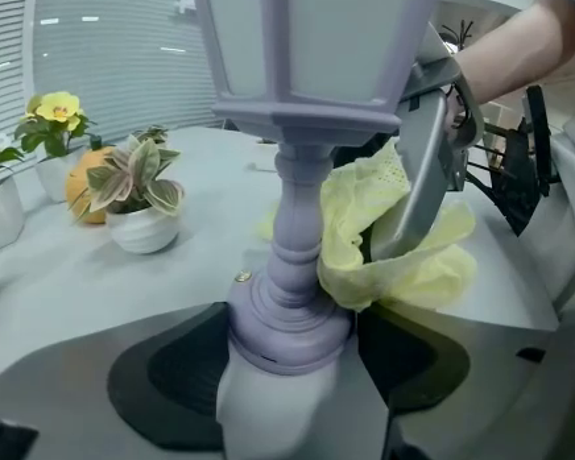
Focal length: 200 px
Checking the lamp located at <314, 23> against the spot at <413, 96>, the farther from the camera turns out to be the spot at <413, 96>.
Of the spot at <129, 61> and the spot at <439, 363>, nearest the camera position is the spot at <439, 363>.
From the viewpoint of this photo, the spot at <137, 360> is 4.2 cm away.
Between the spot at <462, 178> and the spot at <343, 322>, the one that lies farther from the camera is the spot at <462, 178>.
